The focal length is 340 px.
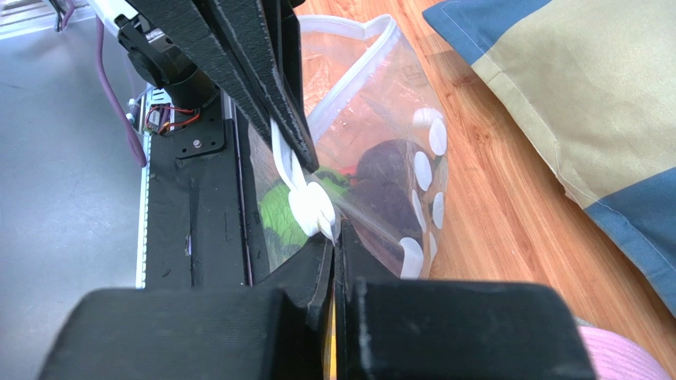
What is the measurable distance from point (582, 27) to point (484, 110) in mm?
140

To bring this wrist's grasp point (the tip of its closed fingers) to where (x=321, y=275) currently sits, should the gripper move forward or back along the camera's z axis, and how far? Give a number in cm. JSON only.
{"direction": "back", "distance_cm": 6.2}

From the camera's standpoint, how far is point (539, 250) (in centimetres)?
35.8

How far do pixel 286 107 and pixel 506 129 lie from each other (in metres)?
0.378

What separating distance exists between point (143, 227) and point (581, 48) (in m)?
0.508

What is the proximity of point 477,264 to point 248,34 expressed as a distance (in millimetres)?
332

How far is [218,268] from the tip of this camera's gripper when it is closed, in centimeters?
28.2

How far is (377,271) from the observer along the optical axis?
0.296 feet

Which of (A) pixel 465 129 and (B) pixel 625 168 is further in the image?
(A) pixel 465 129

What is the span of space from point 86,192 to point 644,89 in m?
0.617

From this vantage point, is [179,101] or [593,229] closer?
[593,229]

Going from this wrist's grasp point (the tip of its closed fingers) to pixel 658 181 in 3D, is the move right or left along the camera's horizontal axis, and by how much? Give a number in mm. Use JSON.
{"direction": "right", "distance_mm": 256}

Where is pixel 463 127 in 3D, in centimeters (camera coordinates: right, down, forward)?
(16.6, -7.8, 43.2)

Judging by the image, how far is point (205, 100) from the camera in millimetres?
475

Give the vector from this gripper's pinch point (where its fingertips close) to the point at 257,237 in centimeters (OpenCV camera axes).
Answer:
(-9.0, 4.1, 26.0)

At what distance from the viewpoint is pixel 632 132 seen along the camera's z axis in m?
0.279

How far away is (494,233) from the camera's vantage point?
372mm

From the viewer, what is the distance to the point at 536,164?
0.399 meters

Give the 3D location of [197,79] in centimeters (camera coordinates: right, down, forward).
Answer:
(-17.8, -14.2, 44.3)

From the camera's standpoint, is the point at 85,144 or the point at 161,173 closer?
the point at 161,173

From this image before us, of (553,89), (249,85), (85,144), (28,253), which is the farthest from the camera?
(85,144)

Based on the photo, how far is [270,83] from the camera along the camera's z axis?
0.126 m

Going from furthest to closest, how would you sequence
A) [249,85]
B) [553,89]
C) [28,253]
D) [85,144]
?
[85,144], [28,253], [553,89], [249,85]

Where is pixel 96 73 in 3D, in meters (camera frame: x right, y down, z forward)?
(-0.388, -0.189, 0.551)

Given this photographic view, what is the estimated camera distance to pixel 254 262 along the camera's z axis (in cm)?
39.6

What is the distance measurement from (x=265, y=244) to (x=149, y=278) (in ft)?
0.456

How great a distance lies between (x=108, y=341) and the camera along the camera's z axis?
31 millimetres
